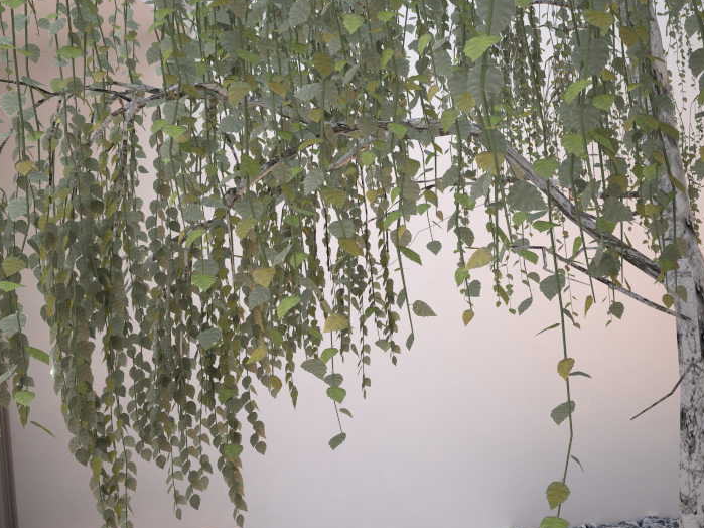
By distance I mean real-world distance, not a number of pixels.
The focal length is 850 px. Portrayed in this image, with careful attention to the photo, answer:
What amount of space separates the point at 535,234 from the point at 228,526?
2.05 meters

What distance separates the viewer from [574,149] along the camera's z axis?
80 centimetres

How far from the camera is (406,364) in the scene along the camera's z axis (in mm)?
4250

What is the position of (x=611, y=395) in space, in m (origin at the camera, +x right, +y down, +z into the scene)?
(1.18, 0.62, 3.87)

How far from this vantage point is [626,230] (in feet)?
12.8

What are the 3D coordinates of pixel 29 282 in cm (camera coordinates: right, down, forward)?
(-151, 10, 499)

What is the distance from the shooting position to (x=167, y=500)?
4655 millimetres

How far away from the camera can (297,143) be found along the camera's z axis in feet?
4.98

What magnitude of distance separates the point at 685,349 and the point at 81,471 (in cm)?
388

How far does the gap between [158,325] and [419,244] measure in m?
2.77

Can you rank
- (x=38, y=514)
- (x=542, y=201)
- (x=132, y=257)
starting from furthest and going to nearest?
(x=38, y=514), (x=132, y=257), (x=542, y=201)

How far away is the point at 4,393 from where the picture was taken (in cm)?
152

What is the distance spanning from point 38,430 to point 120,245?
3861 mm

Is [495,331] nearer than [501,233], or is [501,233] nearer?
[501,233]

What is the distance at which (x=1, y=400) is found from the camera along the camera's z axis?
1.52 m

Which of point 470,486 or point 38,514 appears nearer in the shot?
point 470,486

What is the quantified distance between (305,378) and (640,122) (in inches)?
141

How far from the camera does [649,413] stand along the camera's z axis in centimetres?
379

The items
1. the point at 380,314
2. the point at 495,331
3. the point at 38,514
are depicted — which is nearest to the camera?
the point at 380,314

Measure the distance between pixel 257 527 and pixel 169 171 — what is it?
137 inches

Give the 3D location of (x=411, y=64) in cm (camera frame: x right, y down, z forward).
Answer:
(26, -97, 433)

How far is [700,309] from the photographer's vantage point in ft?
5.00

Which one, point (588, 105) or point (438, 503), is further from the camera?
point (438, 503)
